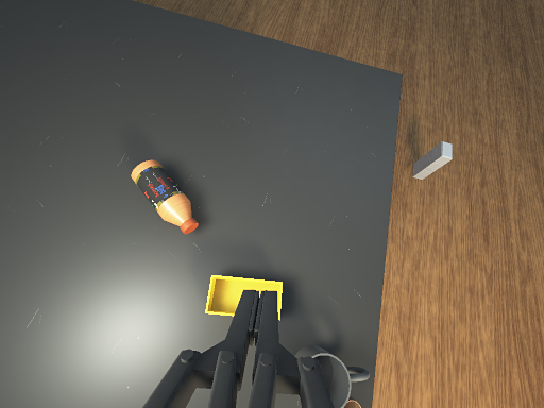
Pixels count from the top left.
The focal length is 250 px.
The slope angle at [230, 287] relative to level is 0°.
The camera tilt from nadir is 21°.
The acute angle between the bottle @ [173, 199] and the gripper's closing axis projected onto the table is 47°.
